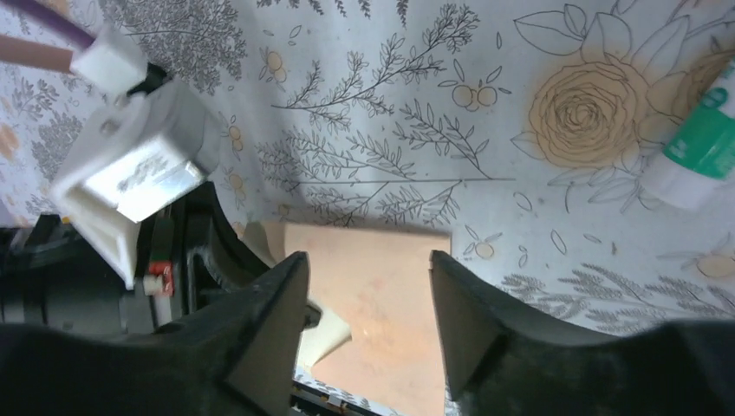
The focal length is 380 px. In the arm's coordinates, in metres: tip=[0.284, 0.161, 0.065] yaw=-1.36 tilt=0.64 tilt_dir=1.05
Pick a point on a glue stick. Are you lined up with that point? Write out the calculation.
Glue stick: at (687, 171)
Where the gripper would land if lowered straight down: (424, 202)
Offset right in the picture ≈ 0.097 m
Offset up in the picture ≈ 0.041 m
Picture right, in the arm's axes = (cos(yaw), sin(yaw)) = (cos(-1.36), sin(-1.36)) = (0.209, -0.978)
Picture up, in the arm's axes = (-sin(yaw), cos(yaw)) = (0.978, 0.209)
Move = offset right * picture right + offset up * picture up = 0.097 * (0.209, -0.978) + 0.041 * (0.978, 0.209) = (0.060, -0.086) m
Goal = tip + move = (0.284, 0.161) + (0.060, -0.086) = (0.344, 0.075) m
Length of the move = sqrt(0.060^2 + (-0.086)^2) = 0.105 m
Lined up (within 0.02 m)? 0.105 >= 0.02, so no
